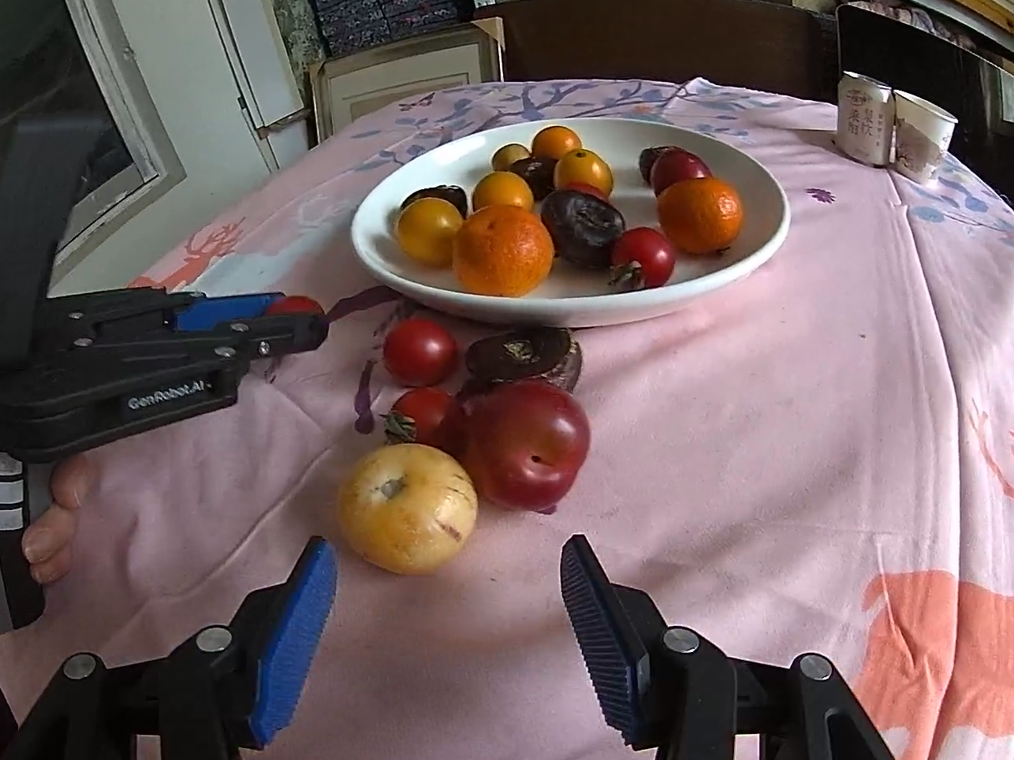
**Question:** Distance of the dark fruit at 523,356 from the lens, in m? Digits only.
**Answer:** 0.183

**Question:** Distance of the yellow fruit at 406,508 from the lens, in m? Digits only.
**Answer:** 0.136

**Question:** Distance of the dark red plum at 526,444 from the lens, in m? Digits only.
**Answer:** 0.138

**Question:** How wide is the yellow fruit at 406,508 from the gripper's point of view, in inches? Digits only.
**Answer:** 1.6

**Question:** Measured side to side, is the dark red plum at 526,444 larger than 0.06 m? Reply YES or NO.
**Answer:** NO.

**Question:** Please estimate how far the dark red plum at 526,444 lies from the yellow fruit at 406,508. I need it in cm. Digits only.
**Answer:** 3.9

